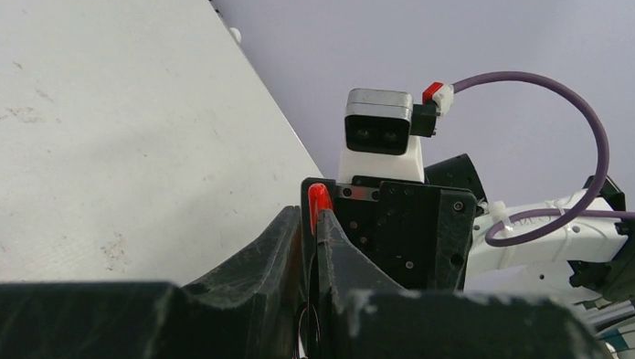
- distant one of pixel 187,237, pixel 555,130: pixel 555,130
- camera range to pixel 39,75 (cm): 38.1
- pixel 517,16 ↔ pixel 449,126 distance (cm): 23.5
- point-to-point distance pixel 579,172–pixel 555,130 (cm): 9.5
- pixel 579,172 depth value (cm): 75.4
